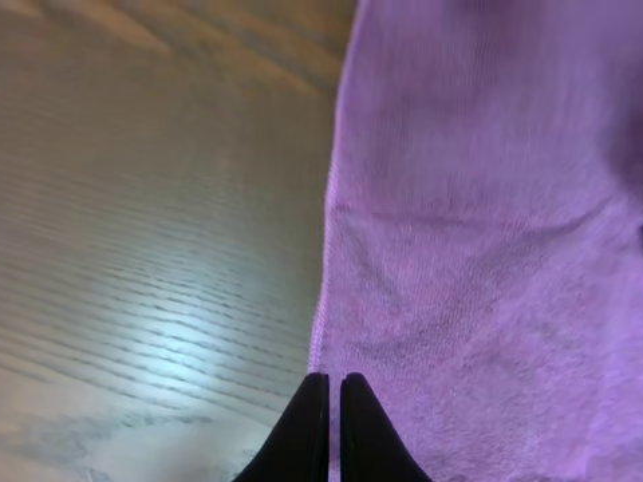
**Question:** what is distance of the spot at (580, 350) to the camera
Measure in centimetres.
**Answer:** 23.4 cm

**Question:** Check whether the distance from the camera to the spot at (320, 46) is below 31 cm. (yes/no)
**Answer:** Yes

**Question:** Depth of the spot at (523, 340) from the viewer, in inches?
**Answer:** 9.1 in

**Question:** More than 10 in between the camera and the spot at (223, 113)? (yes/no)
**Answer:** No

